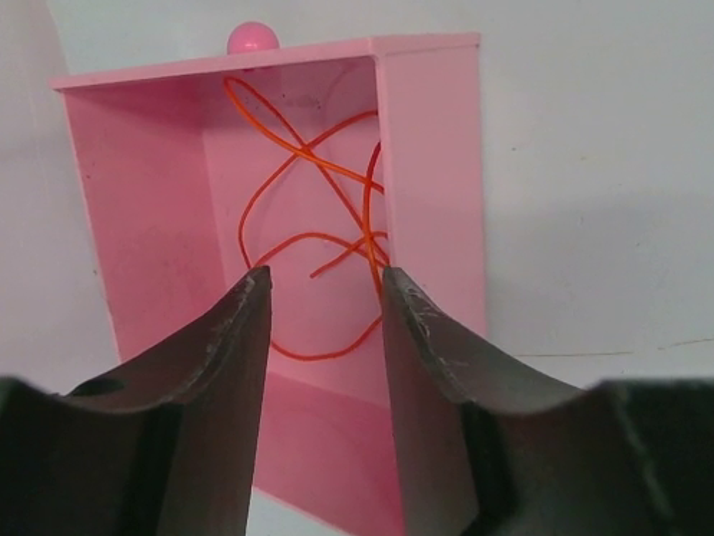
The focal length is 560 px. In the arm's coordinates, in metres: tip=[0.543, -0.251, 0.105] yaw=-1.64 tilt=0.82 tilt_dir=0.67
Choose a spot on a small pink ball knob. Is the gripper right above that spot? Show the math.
Small pink ball knob: at (252, 35)
Going straight down, the gripper lands at: (458, 201)
Gap right in the picture ≈ -0.064 m
Gap up in the picture ≈ 0.062 m
Picture right, in the arm's axes = (cos(yaw), sin(yaw)) = (cos(-1.64), sin(-1.64)) = (-0.069, -0.998)
Picture up, in the arm's axes = (-sin(yaw), cos(yaw)) = (0.998, -0.069)
Move = gap right * picture right + gap up * picture up = -0.064 * (-0.069, -0.998) + 0.062 * (0.998, -0.069) = (0.066, 0.060) m
Goal = tip + move = (0.543, -0.251) + (0.066, 0.060) = (0.609, -0.191) m
Length of the move = sqrt(0.066^2 + 0.060^2) = 0.089 m
Lined up (within 0.02 m)? 0.089 >= 0.02, so no
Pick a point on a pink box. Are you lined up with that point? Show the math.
Pink box: at (173, 163)
Going straight down, the gripper lands at: (458, 201)
Gap right in the picture ≈ -0.135 m
Gap up in the picture ≈ 0.003 m
Picture right, in the arm's axes = (cos(yaw), sin(yaw)) = (cos(-1.64), sin(-1.64)) = (-0.069, -0.998)
Picture up, in the arm's axes = (-sin(yaw), cos(yaw)) = (0.998, -0.069)
Move = gap right * picture right + gap up * picture up = -0.135 * (-0.069, -0.998) + 0.003 * (0.998, -0.069) = (0.012, 0.135) m
Goal = tip + move = (0.543, -0.251) + (0.012, 0.135) = (0.555, -0.116) m
Length of the move = sqrt(0.012^2 + 0.135^2) = 0.136 m
Lined up (within 0.02 m)? 0.136 >= 0.02, so no
